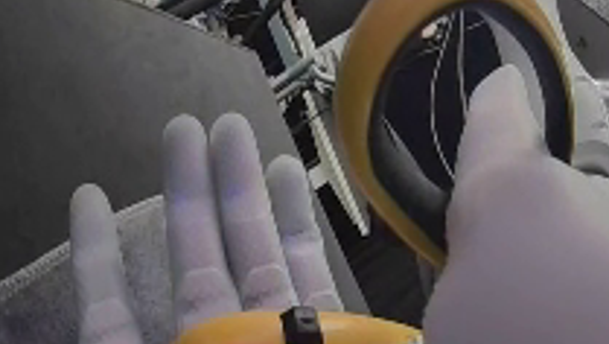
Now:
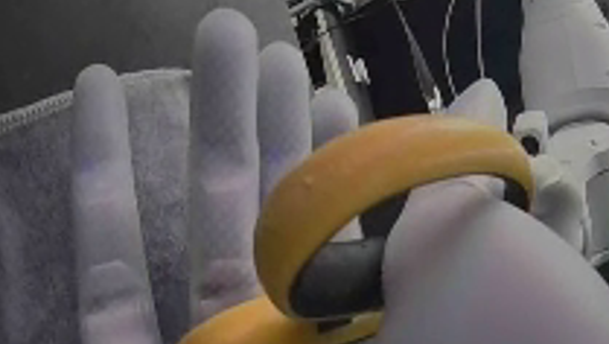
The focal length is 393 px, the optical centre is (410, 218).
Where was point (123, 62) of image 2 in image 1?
[118, 195]
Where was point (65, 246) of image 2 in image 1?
out of view
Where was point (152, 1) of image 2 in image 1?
[143, 126]
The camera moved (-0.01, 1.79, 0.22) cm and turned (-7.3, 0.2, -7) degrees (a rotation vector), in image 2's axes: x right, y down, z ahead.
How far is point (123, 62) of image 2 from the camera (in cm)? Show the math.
In image 1: (118, 195)
Lens distortion: too large to triangulate
Estimated depth ~ 19.2 cm
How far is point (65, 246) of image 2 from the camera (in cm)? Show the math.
In image 1: out of view, so can't triangulate
Estimated depth ~ 12.4 cm
